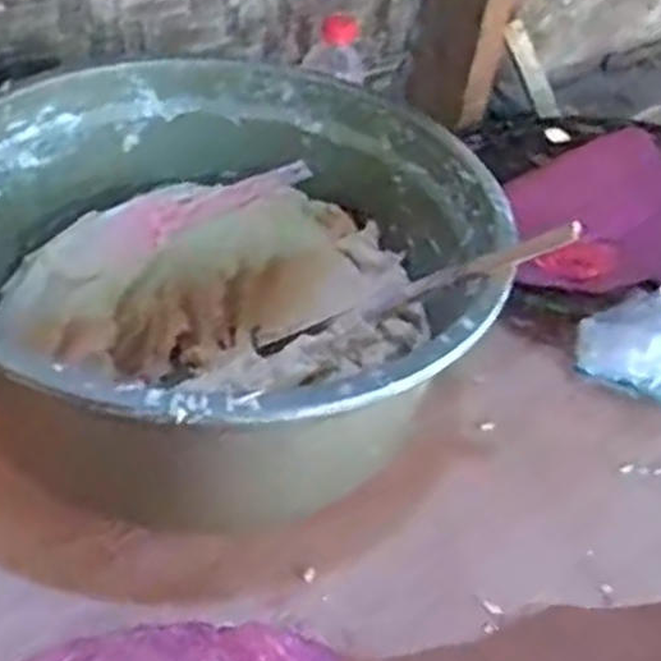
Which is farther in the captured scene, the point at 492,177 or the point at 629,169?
the point at 492,177

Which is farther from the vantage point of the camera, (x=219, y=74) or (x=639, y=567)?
(x=219, y=74)

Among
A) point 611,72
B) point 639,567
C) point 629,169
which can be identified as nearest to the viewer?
point 639,567

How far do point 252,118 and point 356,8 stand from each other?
0.164 metres

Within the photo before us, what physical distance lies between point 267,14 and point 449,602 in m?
0.609

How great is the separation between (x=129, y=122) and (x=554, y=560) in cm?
57.8

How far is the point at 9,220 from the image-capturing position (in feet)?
2.994

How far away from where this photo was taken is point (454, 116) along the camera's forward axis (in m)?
1.218

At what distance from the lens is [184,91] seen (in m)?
1.017

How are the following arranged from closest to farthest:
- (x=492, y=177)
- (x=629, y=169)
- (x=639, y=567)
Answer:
(x=639, y=567) < (x=629, y=169) < (x=492, y=177)

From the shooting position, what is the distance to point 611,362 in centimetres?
79.4

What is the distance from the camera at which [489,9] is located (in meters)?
1.113

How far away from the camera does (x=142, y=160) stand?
1.023m

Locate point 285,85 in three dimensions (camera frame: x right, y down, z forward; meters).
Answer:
(-0.048, -0.261, 1.071)

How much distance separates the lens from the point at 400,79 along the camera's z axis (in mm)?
1186

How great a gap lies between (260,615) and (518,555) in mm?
240

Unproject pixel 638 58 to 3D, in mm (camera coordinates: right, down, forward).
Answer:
(430, -379, 1403)

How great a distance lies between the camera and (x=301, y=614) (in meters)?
0.897

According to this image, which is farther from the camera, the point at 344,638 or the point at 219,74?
the point at 219,74

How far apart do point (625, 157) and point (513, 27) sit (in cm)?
26.7

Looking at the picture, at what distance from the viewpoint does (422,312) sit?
1.163 meters

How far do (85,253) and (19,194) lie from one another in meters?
0.109

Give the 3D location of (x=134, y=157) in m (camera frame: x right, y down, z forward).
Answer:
(-0.199, -0.175, 1.018)
